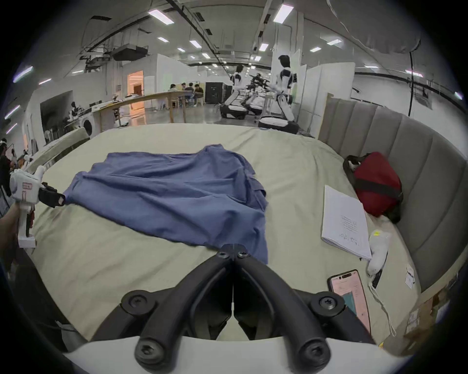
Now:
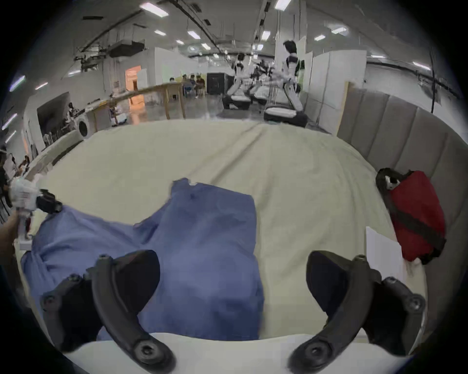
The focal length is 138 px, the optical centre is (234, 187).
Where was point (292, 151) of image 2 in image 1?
[276, 146]
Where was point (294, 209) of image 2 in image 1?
[272, 171]
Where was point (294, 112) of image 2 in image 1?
[286, 121]
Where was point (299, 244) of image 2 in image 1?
[275, 186]
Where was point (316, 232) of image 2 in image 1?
[286, 182]
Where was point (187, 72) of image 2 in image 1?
[186, 81]
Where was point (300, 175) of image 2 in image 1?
[279, 158]
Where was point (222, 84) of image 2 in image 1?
[219, 93]
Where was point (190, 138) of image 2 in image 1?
[201, 136]
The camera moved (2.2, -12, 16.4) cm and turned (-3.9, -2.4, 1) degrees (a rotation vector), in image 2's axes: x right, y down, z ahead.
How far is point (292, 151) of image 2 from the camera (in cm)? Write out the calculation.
In image 1: (276, 146)
Lens distortion: too large to triangulate
Depth by eye ≈ 43.4 cm
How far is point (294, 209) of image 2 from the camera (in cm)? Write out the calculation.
In image 1: (272, 171)
Lens distortion: small
With the camera's turn undone = (272, 171) rotated by (3.9, 2.4, -1) degrees = (278, 160)
Shift in y = 160 − 209 = -49 px
Pixels from centre = 160 − 187 = -27 px
Depth = (focal length × move down − pixels from centre × move ahead) ÷ shift = (138 × (-12) − (-27) × 16.4) ÷ (-49) = (-1656 − (-442.8)) ÷ (-49) = -1213.2 ÷ (-49) = 24.8 cm
